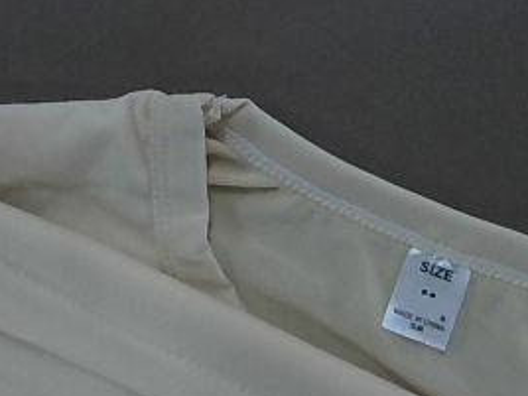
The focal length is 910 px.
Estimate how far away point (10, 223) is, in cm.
28.9
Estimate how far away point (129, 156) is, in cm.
29.0
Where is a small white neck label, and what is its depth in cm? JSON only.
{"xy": [432, 284], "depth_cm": 27.9}
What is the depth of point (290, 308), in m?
0.29
